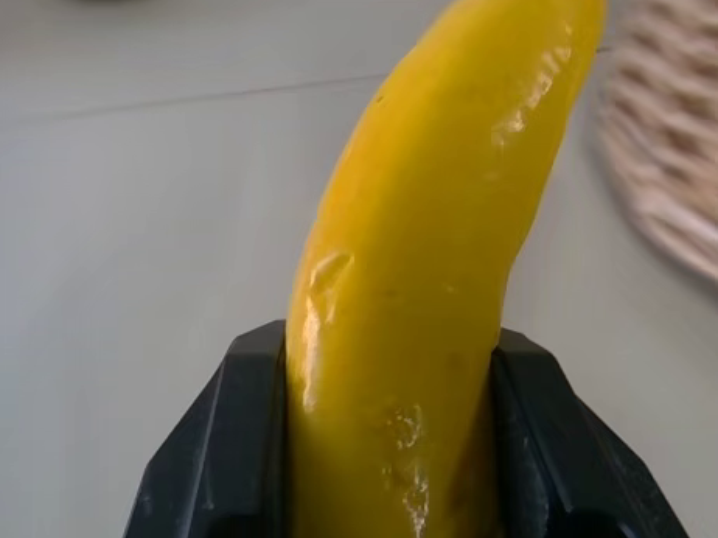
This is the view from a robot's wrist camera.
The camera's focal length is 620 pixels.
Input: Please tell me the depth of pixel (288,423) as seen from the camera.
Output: It's about 7.1 cm away.
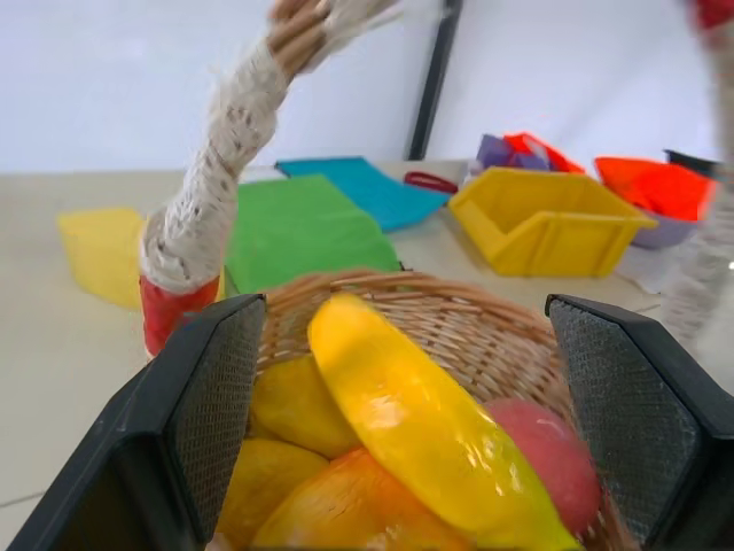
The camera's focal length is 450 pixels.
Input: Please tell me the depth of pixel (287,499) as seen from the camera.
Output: It's about 16.8 cm away.
